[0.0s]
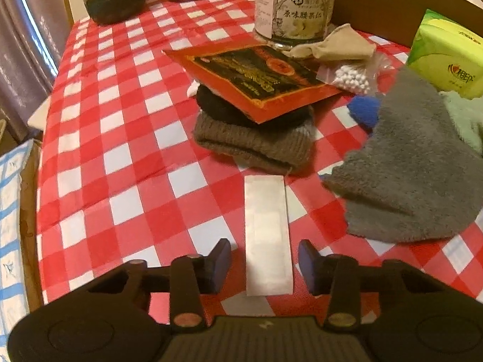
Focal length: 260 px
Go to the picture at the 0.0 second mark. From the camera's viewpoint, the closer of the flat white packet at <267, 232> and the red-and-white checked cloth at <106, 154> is the flat white packet.
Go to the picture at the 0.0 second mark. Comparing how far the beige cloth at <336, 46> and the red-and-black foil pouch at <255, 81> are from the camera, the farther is the beige cloth.
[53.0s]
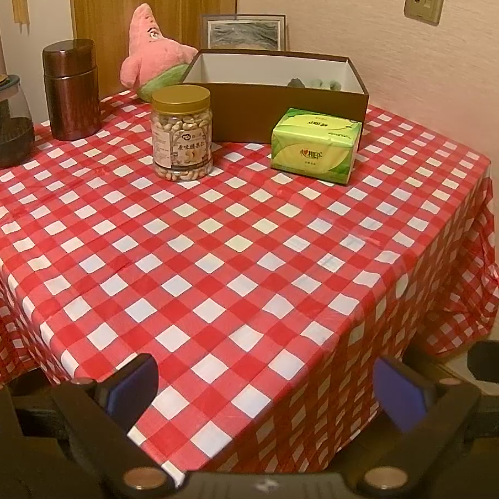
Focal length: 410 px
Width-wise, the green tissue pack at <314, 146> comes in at 13.7 centimetres.
